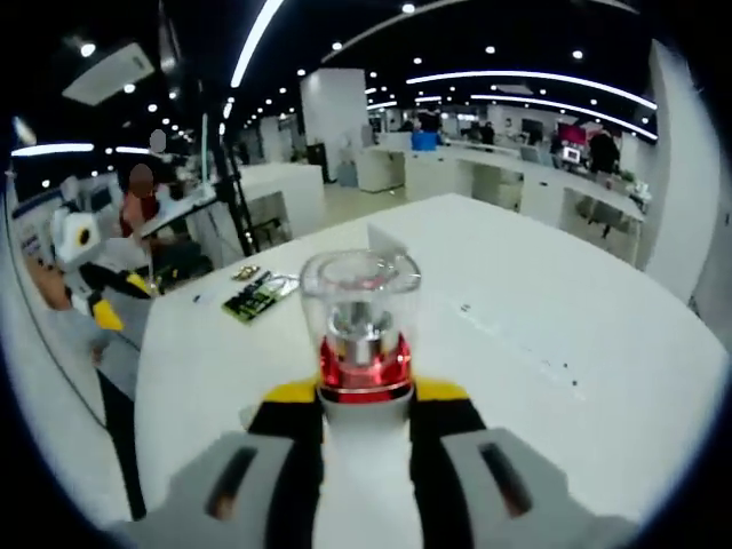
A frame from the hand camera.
Question: Checking: how far is the point at 190,323 from my camera right now? (in centimetres)
Answer: 38.6 cm.

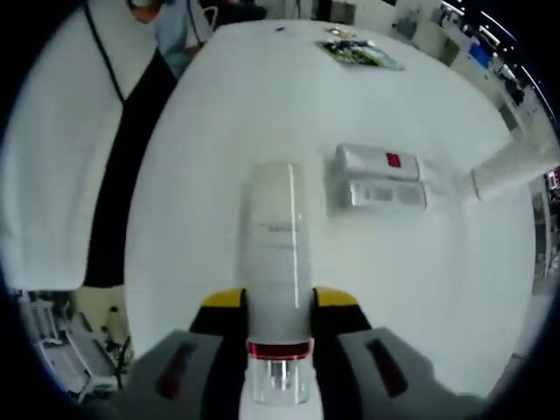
Question: Checking: how far is the point at 266,150 from my camera right now? (in centimetres)
Answer: 17.1 cm.

